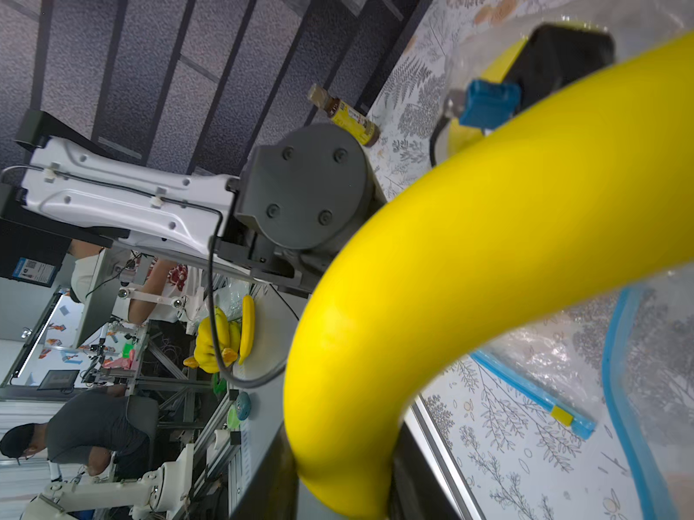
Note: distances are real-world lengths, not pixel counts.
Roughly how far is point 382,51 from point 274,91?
0.25 m

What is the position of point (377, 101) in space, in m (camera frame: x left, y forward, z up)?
(-0.064, 0.617, 0.310)

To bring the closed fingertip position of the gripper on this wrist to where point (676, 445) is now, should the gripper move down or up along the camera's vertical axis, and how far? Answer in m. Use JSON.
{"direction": "down", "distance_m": 0.065}

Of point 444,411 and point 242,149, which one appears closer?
point 444,411

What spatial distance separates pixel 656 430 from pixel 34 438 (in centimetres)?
297.3

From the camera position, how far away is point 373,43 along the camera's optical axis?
2.034 feet

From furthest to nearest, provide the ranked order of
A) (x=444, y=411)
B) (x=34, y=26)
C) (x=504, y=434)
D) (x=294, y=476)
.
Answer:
1. (x=34, y=26)
2. (x=444, y=411)
3. (x=504, y=434)
4. (x=294, y=476)

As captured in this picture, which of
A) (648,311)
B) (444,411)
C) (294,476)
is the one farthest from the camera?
(444,411)

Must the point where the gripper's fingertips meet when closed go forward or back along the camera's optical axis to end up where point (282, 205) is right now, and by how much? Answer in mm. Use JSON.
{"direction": "forward", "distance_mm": 31}

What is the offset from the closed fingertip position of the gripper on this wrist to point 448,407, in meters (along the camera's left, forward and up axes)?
(-0.114, 0.231, -0.101)

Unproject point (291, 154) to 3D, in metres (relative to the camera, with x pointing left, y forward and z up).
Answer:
(0.026, 0.133, 0.045)

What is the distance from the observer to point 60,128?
0.23 metres

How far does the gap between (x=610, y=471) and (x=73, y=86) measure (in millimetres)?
850

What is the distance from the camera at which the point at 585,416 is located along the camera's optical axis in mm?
239

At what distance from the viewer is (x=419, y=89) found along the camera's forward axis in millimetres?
519

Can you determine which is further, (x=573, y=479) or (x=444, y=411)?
(x=444, y=411)

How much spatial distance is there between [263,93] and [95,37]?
27.7 cm

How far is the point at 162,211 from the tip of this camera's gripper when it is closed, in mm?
201

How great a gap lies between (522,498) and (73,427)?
8.672 ft

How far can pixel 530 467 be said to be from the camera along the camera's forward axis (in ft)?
0.84

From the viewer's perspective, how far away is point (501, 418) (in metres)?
0.28

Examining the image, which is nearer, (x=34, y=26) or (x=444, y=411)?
(x=444, y=411)

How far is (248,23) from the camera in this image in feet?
1.76

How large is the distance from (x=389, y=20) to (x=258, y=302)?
70.0 centimetres

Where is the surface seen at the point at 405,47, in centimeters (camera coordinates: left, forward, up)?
(-11.6, 58.9, 39.6)

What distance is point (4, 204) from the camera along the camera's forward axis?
0.716ft

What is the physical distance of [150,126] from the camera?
56.8 cm
